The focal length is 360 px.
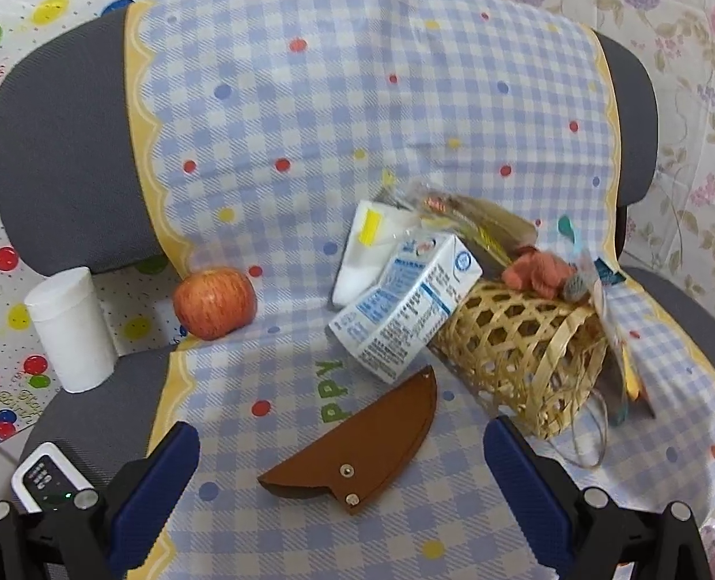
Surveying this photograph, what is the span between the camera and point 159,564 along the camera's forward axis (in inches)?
5.73

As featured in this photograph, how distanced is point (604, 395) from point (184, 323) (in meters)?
0.390

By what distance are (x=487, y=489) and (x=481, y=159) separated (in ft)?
1.062

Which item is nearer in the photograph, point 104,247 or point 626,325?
point 104,247

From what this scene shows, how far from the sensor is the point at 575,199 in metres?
0.403

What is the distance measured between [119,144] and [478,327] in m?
0.333

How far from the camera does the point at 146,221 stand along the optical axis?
0.285 meters

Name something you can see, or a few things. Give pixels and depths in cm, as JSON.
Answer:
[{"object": "milk carton", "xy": [405, 308], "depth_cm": 22.6}, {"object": "brown leather sheath", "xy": [371, 446], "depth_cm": 20.9}, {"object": "tipped wicker basket", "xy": [521, 354], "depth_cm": 18.9}, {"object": "checked cloth", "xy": [313, 112], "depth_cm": 28.6}]

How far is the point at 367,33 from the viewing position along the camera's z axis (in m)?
0.270

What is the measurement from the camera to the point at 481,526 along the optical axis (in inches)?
6.46

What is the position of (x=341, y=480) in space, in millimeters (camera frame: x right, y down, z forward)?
(-8, 112, 189)

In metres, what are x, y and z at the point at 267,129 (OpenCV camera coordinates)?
(-0.077, -0.143, 0.283)

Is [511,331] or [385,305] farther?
[385,305]

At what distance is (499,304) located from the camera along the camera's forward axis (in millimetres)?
221

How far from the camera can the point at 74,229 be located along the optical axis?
260mm

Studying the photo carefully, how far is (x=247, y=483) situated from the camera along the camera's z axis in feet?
0.663

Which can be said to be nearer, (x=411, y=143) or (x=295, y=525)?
(x=295, y=525)
